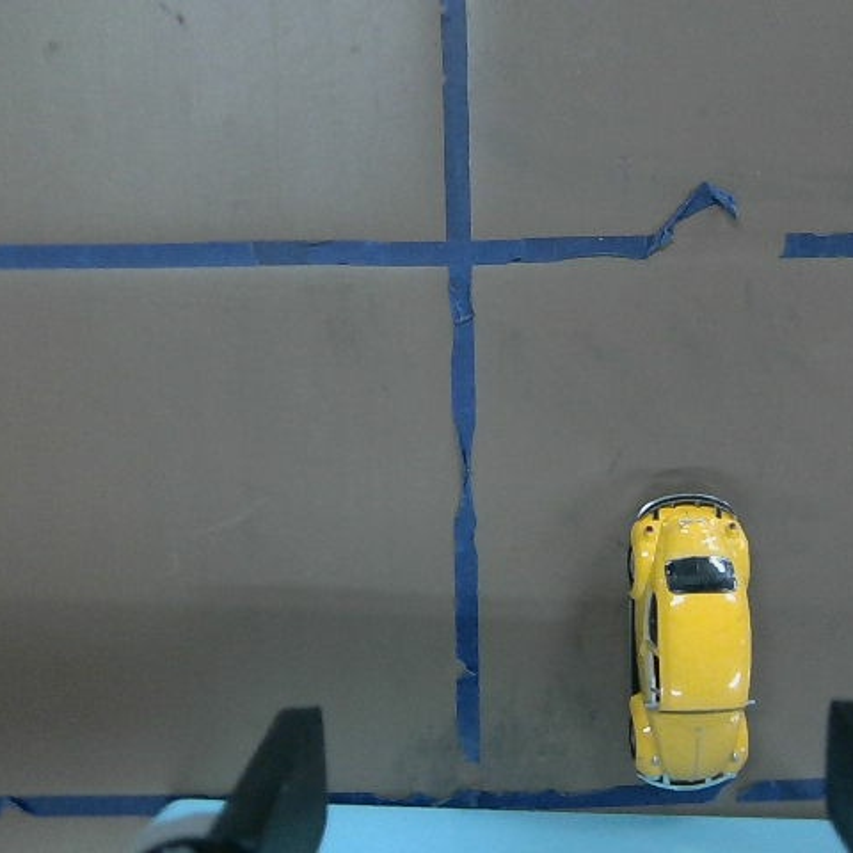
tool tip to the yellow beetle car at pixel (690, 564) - 17.2 cm
